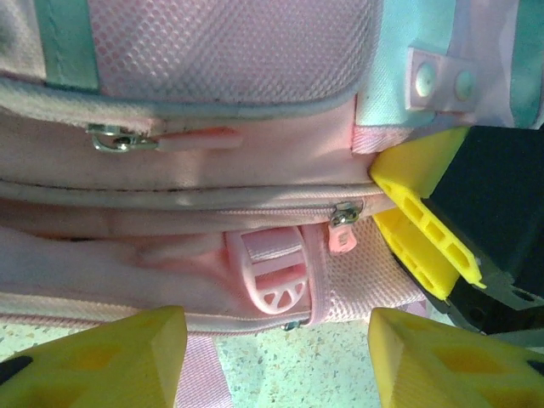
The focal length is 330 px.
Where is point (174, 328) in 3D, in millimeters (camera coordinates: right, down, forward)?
(-25, 32, 84)

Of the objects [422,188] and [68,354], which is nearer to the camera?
[68,354]

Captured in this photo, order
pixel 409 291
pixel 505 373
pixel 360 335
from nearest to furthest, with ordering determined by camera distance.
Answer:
pixel 505 373 < pixel 409 291 < pixel 360 335

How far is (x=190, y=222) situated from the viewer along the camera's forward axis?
106mm

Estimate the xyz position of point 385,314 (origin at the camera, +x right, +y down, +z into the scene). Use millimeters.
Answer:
(28, 28, 83)

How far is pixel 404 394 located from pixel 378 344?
0.016m

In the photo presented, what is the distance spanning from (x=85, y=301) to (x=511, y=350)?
10.4 centimetres

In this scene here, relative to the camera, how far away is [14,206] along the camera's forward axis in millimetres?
95

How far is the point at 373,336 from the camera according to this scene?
0.089 m

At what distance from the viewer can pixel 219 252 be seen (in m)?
0.114

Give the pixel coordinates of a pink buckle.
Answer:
(276, 280)

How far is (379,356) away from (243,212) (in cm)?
5.8

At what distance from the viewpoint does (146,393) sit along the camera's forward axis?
0.068m

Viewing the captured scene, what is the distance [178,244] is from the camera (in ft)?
0.359

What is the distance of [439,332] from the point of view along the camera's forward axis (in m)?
0.073

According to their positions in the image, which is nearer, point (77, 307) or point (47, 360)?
point (47, 360)

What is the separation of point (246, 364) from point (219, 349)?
0.066 feet

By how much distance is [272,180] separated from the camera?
110mm
